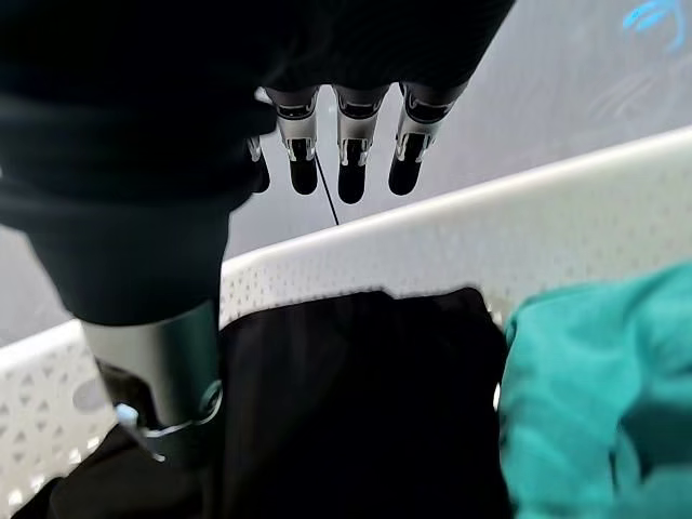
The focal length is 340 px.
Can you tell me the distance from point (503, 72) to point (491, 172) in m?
0.108

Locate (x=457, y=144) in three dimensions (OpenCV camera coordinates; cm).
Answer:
(16.5, -16.7, 43.7)

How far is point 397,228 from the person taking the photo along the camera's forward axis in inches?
11.12

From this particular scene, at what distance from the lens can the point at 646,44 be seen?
0.995 feet

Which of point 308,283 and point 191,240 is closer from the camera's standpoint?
point 191,240

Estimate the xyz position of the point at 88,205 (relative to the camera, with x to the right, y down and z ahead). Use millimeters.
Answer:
(-34, -10, 49)

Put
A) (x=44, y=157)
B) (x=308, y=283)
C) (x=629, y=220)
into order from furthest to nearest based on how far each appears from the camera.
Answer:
(x=308, y=283), (x=629, y=220), (x=44, y=157)

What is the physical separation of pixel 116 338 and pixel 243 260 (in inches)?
10.11

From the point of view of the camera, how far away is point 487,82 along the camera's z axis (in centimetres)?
39.9

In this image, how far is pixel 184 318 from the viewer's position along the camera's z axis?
6.7 cm

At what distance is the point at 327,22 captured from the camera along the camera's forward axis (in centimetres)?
6.2

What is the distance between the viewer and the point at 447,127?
0.439 meters

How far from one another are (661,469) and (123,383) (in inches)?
4.71

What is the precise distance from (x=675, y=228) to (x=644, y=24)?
0.753 ft

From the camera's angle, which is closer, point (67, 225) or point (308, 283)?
point (67, 225)

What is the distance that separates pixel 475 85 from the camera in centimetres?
40.8

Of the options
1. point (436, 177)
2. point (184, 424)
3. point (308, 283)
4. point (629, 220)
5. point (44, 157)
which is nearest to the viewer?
point (44, 157)

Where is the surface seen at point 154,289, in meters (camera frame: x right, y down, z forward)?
(-0.031, 0.003, 0.060)

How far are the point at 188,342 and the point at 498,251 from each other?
0.761ft

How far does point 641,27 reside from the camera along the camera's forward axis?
0.989 ft

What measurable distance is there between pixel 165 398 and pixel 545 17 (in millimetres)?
473

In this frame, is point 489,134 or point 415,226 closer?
point 415,226

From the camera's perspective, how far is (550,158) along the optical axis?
379 mm
